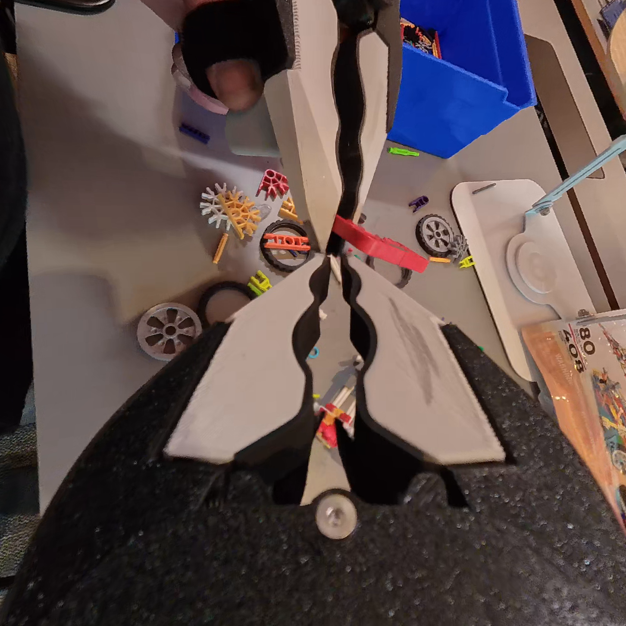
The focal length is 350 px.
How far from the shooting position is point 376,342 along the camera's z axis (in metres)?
0.09

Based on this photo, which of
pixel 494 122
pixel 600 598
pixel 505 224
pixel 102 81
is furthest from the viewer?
pixel 505 224

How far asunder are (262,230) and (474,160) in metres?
0.28

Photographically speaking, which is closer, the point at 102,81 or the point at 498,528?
the point at 498,528

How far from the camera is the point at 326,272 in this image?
13.0 cm

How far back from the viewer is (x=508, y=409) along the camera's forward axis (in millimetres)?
71

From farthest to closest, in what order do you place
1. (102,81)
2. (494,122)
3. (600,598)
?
(494,122)
(102,81)
(600,598)

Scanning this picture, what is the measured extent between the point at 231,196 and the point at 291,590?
26.3cm

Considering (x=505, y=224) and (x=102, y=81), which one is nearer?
(x=102, y=81)

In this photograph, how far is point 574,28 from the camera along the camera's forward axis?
1510mm

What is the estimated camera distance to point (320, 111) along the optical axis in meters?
0.12

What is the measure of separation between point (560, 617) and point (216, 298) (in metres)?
0.24

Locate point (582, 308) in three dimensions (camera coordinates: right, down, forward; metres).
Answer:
(0.322, -0.006, 0.390)

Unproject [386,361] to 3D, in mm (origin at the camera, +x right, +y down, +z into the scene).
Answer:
(18, 11, 84)

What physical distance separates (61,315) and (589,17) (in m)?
2.16

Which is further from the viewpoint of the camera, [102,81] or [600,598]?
[102,81]

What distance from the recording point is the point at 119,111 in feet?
0.87

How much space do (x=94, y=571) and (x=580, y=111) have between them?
0.74 m

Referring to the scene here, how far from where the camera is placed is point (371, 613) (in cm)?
4.4

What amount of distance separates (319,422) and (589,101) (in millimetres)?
688

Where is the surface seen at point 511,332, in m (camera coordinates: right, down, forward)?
(0.207, 0.020, 0.346)

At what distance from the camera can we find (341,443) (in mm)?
264

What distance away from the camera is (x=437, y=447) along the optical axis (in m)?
0.07
